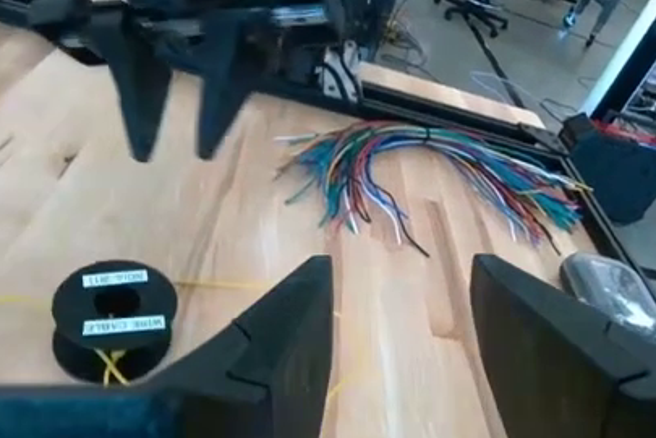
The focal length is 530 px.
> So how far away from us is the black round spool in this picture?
roughly 0.306 m
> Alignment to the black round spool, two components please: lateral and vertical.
left: 0.149 m / down: 0.112 m
